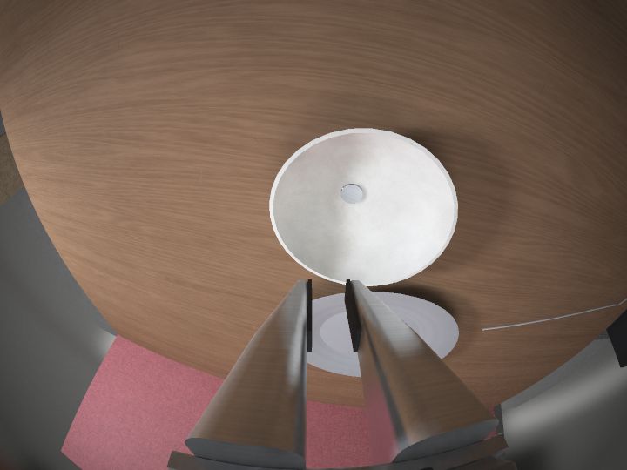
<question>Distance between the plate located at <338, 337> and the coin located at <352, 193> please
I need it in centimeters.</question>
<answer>23.4 cm.</answer>
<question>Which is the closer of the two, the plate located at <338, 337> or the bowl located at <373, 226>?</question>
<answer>The bowl.</answer>
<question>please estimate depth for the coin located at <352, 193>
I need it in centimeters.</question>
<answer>20.9 cm.</answer>
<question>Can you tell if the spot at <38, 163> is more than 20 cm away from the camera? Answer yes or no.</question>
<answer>Yes.</answer>
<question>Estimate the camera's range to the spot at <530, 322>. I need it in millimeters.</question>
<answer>283 mm.</answer>
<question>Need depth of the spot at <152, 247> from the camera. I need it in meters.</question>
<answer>0.314 m.</answer>
